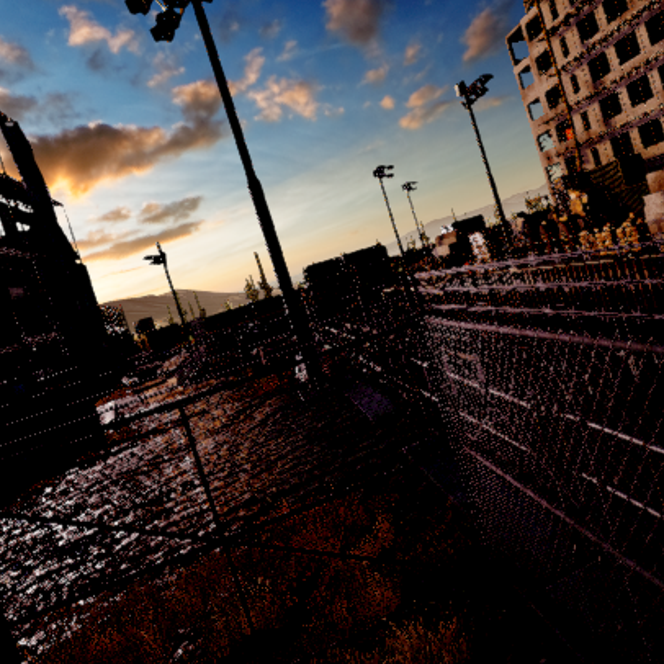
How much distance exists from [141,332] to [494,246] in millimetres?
45240

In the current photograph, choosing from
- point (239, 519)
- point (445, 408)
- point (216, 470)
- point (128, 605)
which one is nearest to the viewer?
point (445, 408)

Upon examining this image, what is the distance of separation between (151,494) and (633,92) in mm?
58058

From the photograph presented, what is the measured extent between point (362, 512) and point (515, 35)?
2654 inches

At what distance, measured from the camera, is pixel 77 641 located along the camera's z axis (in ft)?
19.5

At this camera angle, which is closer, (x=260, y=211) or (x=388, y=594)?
(x=388, y=594)

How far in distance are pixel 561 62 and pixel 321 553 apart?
6016cm

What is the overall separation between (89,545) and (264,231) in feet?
25.0

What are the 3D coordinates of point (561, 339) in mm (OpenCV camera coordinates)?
(1079, 26, 2333)

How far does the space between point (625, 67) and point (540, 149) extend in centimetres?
1697

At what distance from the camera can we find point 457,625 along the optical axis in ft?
14.2

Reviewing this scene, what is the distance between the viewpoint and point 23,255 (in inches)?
1032

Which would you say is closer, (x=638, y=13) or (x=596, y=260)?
(x=596, y=260)

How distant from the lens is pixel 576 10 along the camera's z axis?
44331 mm

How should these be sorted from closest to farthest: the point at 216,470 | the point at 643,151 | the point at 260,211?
the point at 216,470, the point at 260,211, the point at 643,151

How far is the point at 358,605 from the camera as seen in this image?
16.0 ft

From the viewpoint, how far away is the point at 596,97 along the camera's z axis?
47094 millimetres

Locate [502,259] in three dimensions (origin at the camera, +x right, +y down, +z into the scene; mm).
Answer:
(11202, -4844, 32433)

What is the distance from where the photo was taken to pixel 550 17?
161ft

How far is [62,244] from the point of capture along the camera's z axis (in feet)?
98.8

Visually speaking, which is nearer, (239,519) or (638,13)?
(239,519)

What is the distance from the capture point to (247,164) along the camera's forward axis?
44.1 ft

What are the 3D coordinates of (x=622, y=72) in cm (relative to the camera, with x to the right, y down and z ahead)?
(2702, -2419, 4287)
